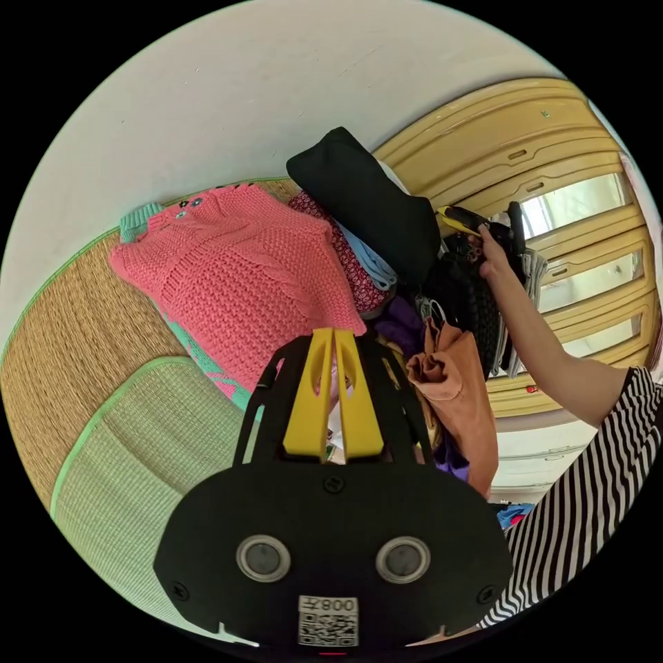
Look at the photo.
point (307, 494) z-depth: 44 millimetres
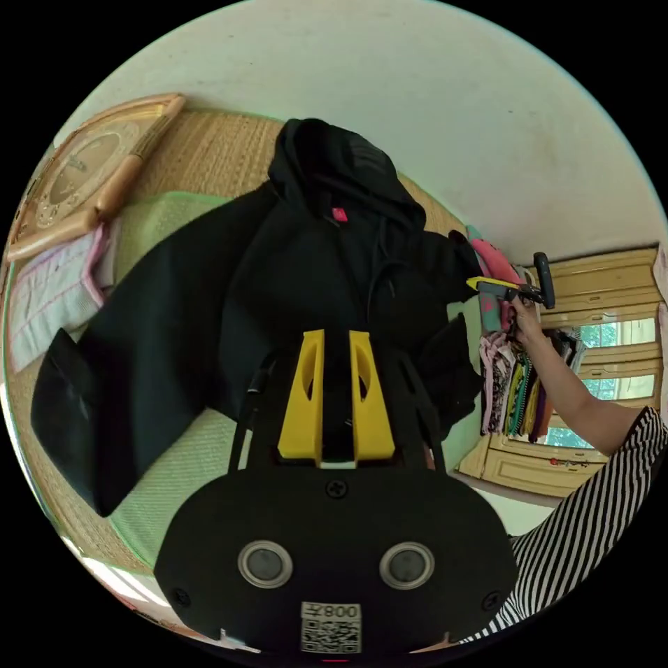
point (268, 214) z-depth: 223 millimetres
